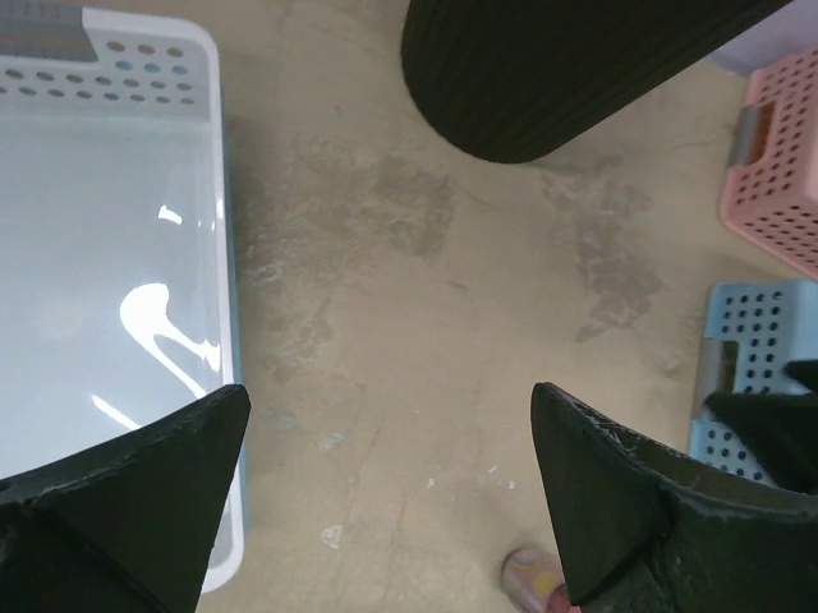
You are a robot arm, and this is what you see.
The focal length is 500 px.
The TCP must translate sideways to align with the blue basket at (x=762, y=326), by 12.9 in right.
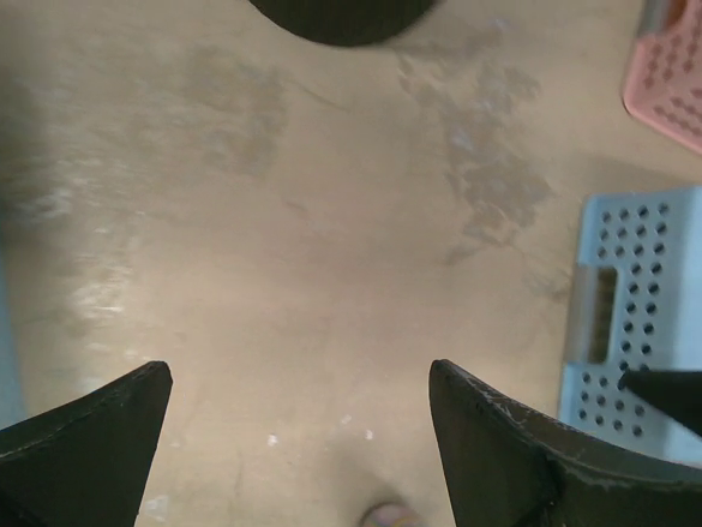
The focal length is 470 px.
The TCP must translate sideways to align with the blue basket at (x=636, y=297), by 9.7 in right.
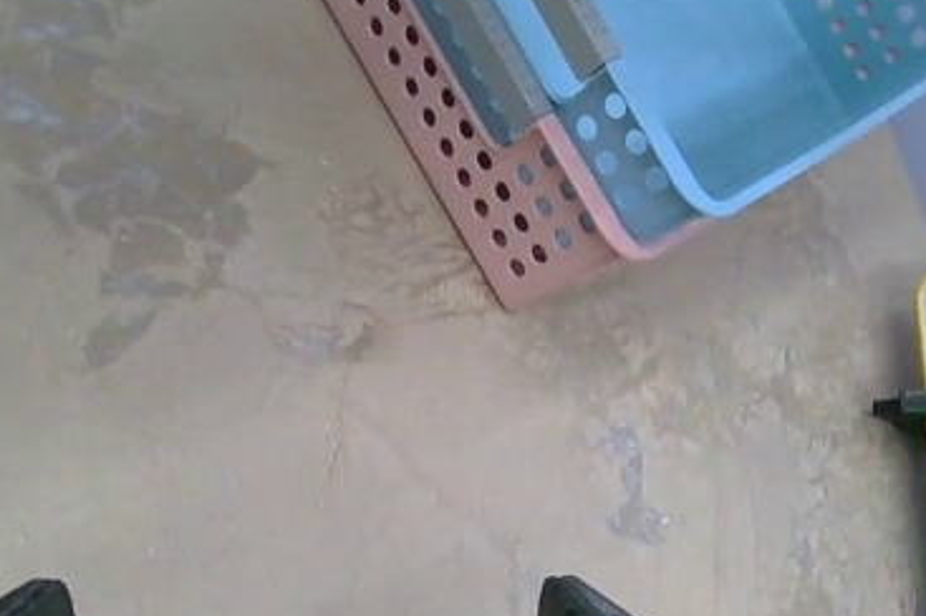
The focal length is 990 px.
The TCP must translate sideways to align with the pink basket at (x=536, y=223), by 3.2 in right.
